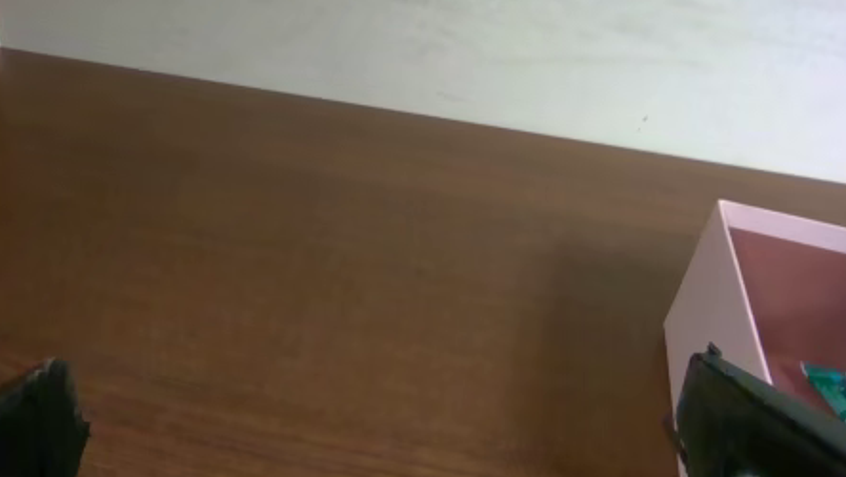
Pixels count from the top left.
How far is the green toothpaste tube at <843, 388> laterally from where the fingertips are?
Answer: right 0.253 metres
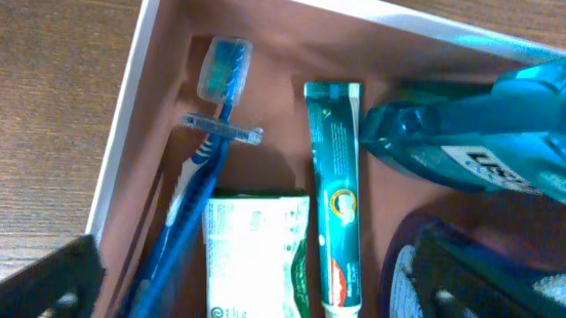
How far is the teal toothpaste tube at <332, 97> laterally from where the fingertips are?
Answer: right 0.042 metres
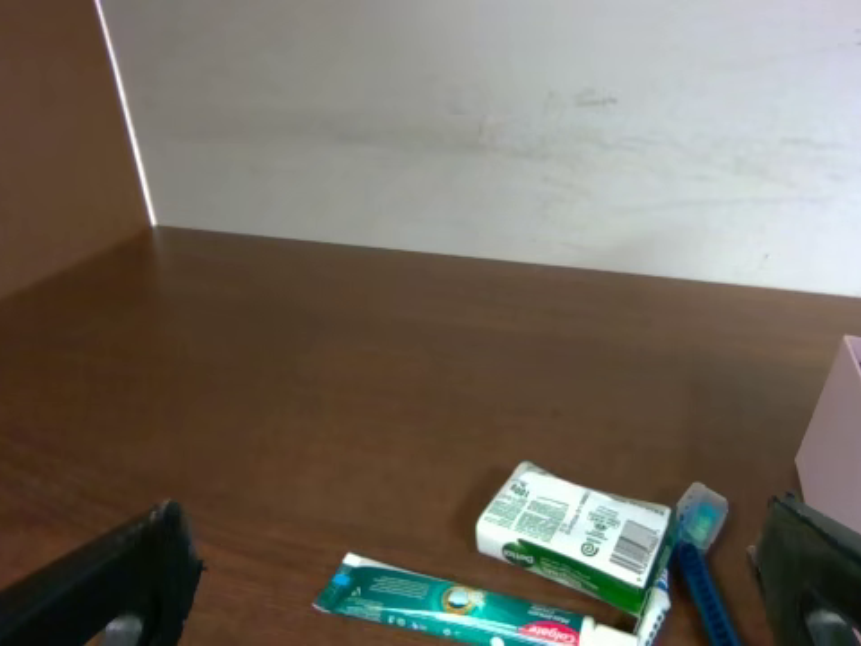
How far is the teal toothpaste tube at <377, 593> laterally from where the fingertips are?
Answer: left 0.047 metres
